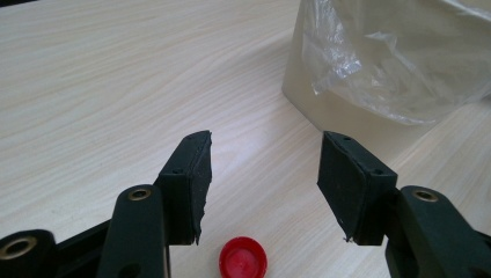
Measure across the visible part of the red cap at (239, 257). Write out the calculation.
Actual span: about 3.1 cm
Edge pixels: (220, 257), (265, 257)
Span in the image = 265 - 220 = 45 px
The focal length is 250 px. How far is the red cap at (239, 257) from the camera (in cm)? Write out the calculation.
Distance from the camera = focal length * actual span / span in the image = 250 * 3.1 / 45 = 17.2 cm
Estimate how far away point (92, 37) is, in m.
0.31
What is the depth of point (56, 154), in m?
0.22
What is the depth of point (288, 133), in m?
0.25
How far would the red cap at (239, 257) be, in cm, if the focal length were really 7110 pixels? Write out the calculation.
Distance from the camera = focal length * actual span / span in the image = 7110 * 3.1 / 45 = 489.8 cm
